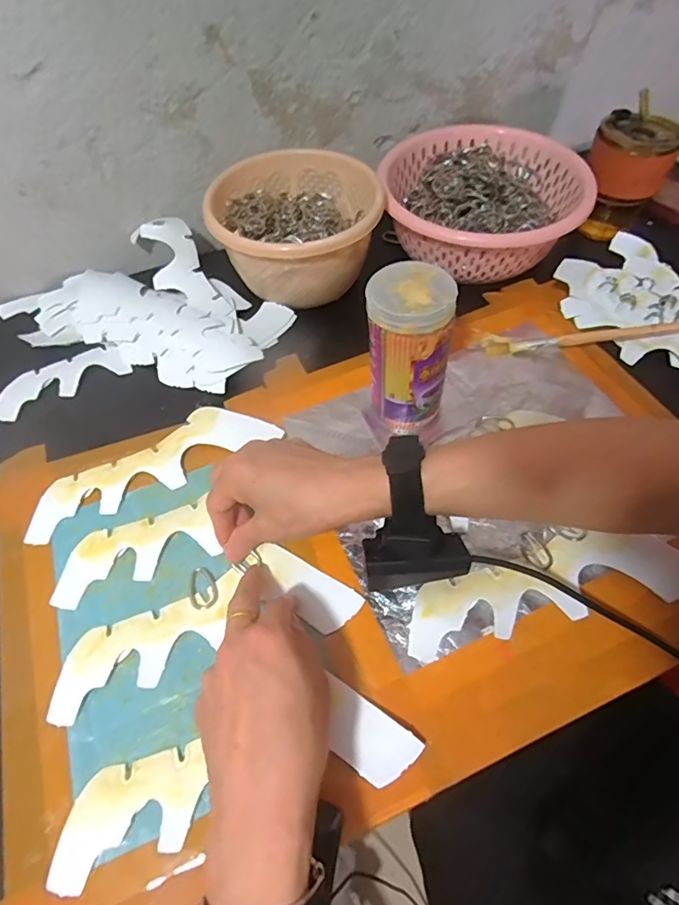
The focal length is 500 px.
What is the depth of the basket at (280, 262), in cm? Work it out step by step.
Edge pixels: (202, 214), (383, 214)
True size ≈ 19.5 cm
Apparent size = 383 - 202 = 181 px
Distance from the camera = focal length × true size / apparent size = 500 × 19.5 / 181 = 53.9 cm
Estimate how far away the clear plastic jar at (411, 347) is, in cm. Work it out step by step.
Edge pixels: (411, 260), (411, 434)
True size ≈ 14.5 cm
Apparent size = 434 - 260 = 174 px
Distance from the camera = focal length × true size / apparent size = 500 × 14.5 / 174 = 41.7 cm
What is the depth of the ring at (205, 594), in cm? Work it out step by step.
Edge pixels: (204, 567), (204, 609)
True size ≈ 3.2 cm
Apparent size = 609 - 567 = 42 px
Distance from the camera = focal length × true size / apparent size = 500 × 3.2 / 42 = 38.1 cm
